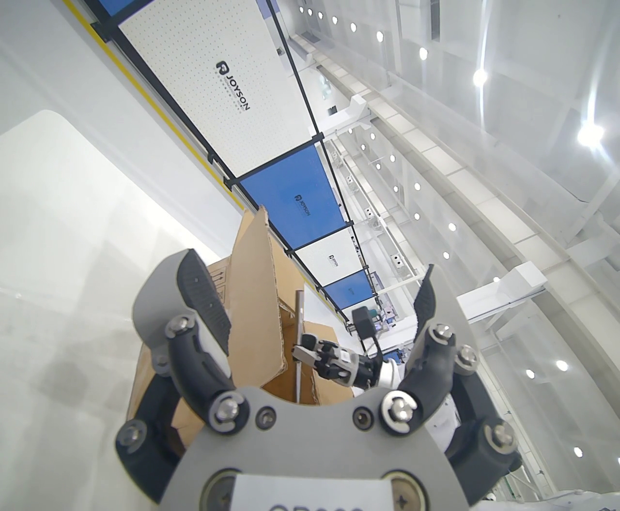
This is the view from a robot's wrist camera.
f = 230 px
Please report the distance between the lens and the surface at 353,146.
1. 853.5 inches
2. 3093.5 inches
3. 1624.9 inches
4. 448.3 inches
4
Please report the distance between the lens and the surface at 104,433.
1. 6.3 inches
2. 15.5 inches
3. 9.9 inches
3
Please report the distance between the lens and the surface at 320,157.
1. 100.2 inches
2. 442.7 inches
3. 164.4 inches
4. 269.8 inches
1
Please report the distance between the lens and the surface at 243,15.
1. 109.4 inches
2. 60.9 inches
2
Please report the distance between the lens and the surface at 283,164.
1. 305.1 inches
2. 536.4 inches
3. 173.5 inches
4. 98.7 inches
4
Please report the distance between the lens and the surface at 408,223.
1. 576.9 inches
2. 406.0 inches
2
